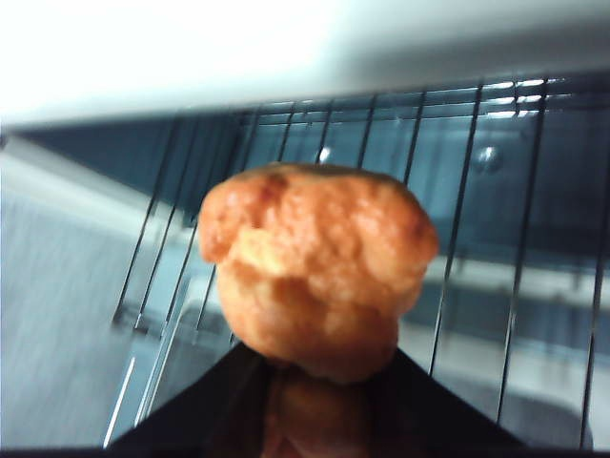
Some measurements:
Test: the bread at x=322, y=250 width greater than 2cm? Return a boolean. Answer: True
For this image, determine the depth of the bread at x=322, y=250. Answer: 8.0cm
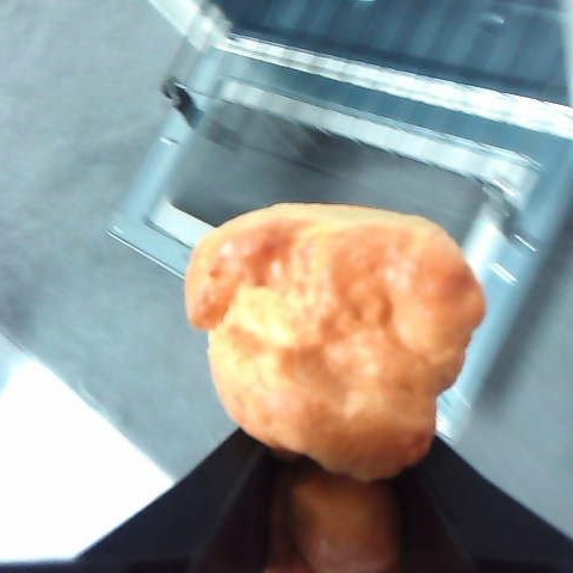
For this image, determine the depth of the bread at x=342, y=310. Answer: 8.2cm
